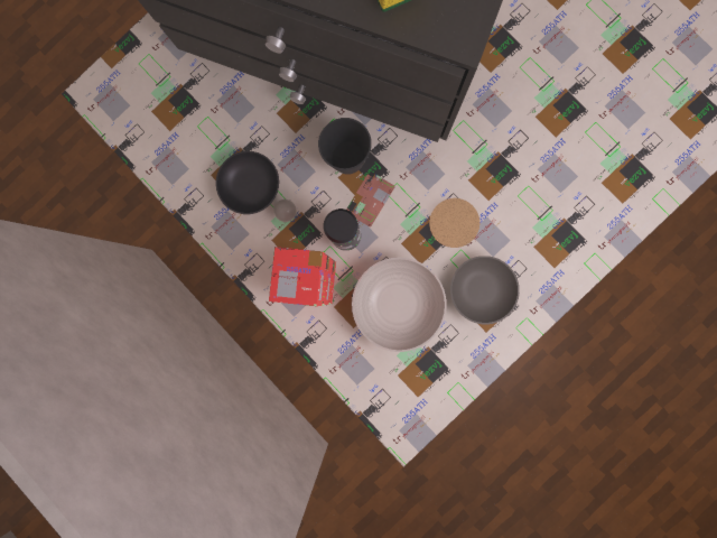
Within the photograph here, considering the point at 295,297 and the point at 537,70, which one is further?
the point at 537,70

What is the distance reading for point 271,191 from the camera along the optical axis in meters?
0.89

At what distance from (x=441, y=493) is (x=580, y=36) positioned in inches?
57.30

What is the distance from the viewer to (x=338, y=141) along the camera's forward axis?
2.901 ft

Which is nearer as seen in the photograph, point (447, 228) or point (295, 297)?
point (295, 297)

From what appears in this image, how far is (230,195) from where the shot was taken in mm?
891

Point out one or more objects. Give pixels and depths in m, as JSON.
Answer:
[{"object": "cup", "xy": [345, 145], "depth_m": 0.892}, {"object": "card", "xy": [370, 198], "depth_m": 0.889}, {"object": "bowl", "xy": [484, 289], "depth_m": 0.869}, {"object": "can", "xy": [342, 229], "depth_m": 0.754}]

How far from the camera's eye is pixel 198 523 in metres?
0.85

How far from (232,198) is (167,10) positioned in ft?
1.00

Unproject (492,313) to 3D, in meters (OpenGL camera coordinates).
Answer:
(0.230, -0.076, -0.859)

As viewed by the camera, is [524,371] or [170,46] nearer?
[170,46]

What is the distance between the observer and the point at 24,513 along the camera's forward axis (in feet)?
5.85

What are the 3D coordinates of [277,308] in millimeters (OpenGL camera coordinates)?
(-144, -70, -887)

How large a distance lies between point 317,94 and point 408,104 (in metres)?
0.19

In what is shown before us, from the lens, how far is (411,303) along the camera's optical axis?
0.87 metres

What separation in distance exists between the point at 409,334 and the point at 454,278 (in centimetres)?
12.3

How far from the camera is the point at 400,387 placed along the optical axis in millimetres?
870

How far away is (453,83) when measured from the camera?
64.1 cm
